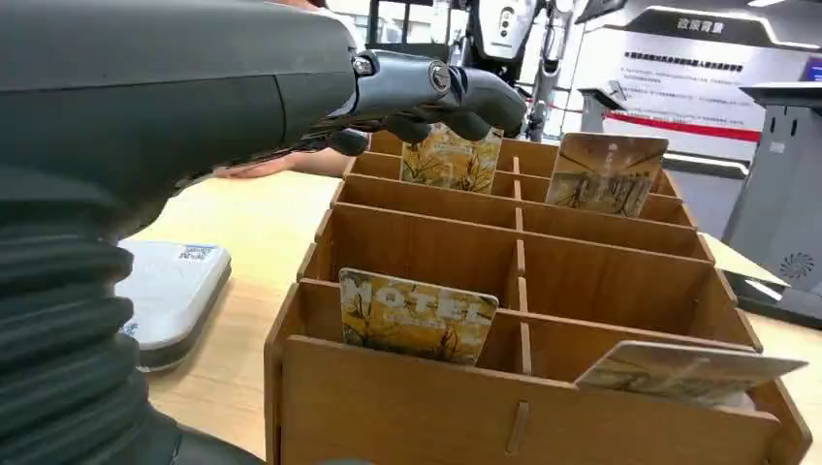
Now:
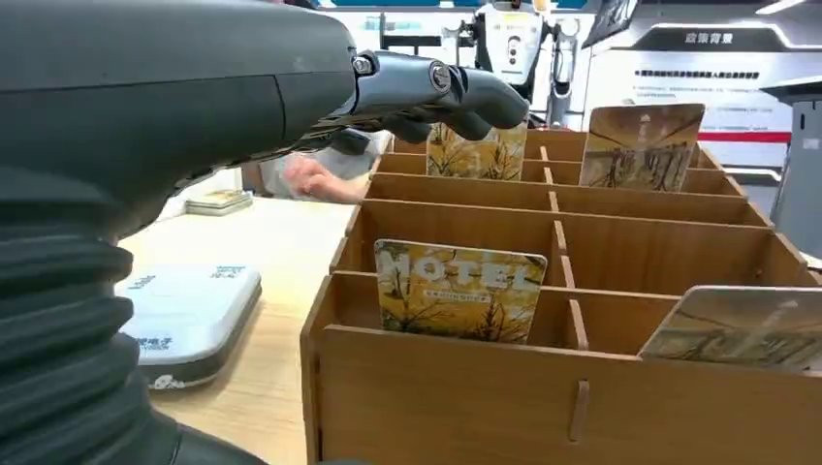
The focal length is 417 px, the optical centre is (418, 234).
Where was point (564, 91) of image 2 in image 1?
[553, 70]
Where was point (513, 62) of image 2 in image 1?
[504, 34]
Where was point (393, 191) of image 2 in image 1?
[365, 195]
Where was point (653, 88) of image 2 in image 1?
[641, 72]
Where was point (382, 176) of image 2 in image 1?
[356, 178]
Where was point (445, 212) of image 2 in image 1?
[414, 222]
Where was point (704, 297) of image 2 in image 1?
[632, 351]
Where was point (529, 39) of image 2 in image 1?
[523, 11]
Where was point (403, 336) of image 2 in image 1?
[362, 352]
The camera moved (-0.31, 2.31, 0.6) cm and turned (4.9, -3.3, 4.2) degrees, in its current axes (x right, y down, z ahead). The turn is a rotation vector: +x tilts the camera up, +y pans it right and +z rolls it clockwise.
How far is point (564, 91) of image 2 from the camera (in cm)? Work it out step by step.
Match in image 1: (553, 70)
Lens distortion: small
With the camera's turn undone = (553, 70) rotated by (-4.9, 3.3, -4.2) degrees = (564, 97)
Parallax in y = 97 - 91 = 6 px, too small to triangulate
Depth ~ 190.1 cm
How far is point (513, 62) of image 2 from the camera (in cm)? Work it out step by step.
Match in image 1: (504, 34)
Lens distortion: small
With the camera's turn undone = (504, 34) rotated by (-4.9, 3.3, -4.2) degrees = (512, 68)
Parallax in y = 68 - 62 = 6 px, too small to triangulate
Depth ~ 180.2 cm
